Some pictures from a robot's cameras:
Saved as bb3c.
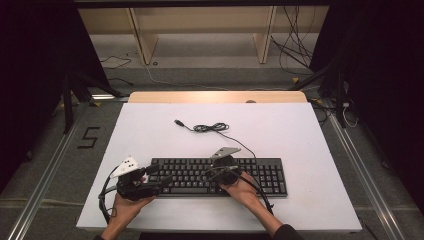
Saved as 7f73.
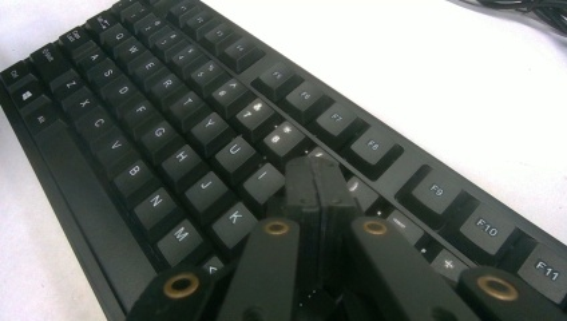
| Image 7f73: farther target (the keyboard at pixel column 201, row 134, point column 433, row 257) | the keyboard at pixel column 201, row 134 |
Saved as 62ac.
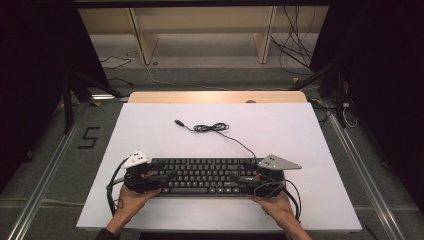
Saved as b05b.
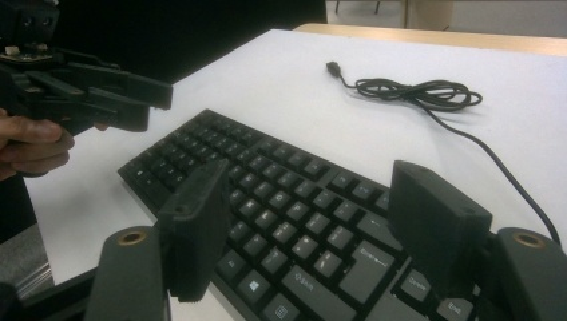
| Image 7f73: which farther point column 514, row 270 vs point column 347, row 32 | point column 347, row 32 |
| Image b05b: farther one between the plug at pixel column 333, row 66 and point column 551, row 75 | the plug at pixel column 333, row 66 |
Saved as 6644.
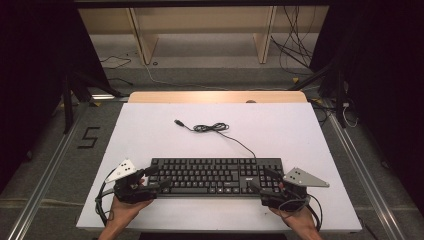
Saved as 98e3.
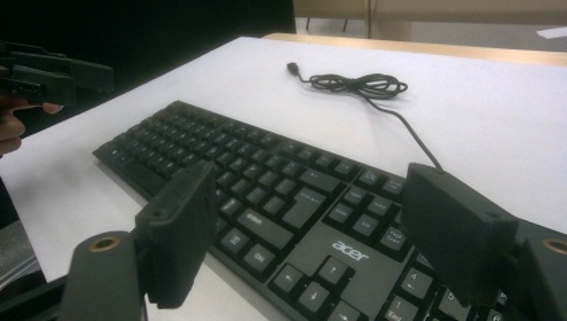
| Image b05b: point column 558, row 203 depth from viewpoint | 19.1 cm |
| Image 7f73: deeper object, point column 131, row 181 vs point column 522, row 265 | point column 131, row 181 |
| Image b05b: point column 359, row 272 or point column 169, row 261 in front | point column 169, row 261 |
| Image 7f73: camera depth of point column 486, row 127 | 14.0 cm |
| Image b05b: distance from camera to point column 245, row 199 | 23.1 cm |
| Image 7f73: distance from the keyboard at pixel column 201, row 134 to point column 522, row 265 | 12.4 cm |
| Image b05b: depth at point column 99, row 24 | 48.4 cm |
